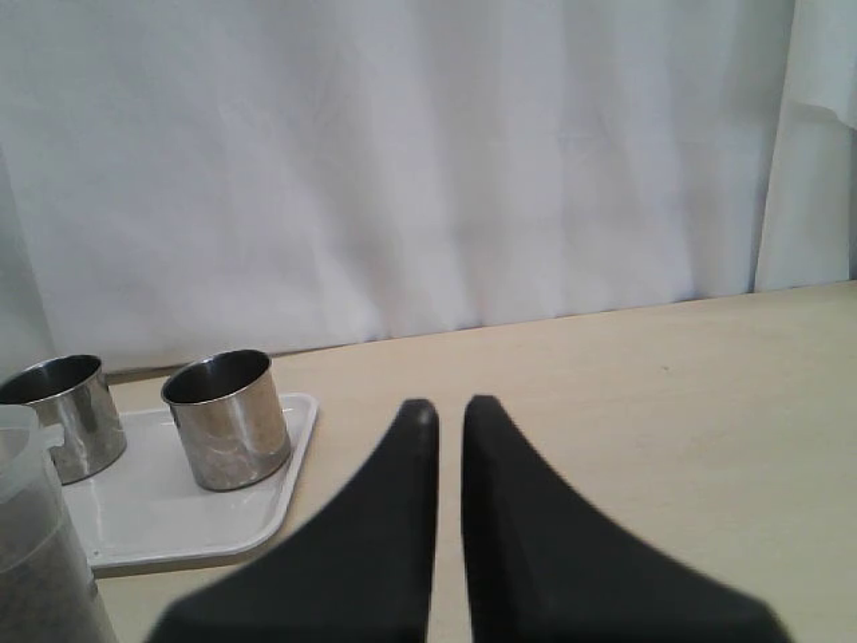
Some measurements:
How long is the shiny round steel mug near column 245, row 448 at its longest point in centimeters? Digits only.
10.9
